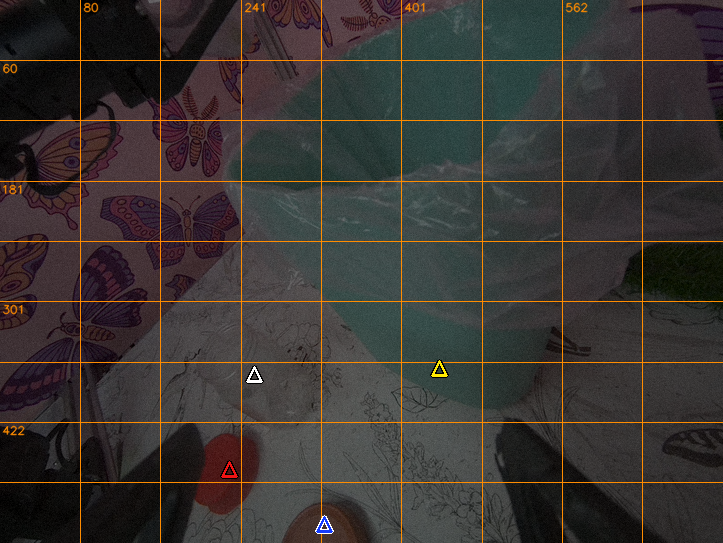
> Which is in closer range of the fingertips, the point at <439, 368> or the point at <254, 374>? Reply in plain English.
The point at <439, 368> sits closer.
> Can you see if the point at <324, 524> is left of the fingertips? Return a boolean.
true
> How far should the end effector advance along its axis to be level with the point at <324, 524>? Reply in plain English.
Approximately 8.5 centimetres.
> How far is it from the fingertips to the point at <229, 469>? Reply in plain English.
30.9 centimetres away.
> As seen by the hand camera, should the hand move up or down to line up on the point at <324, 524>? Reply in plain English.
Down from the camera's view.
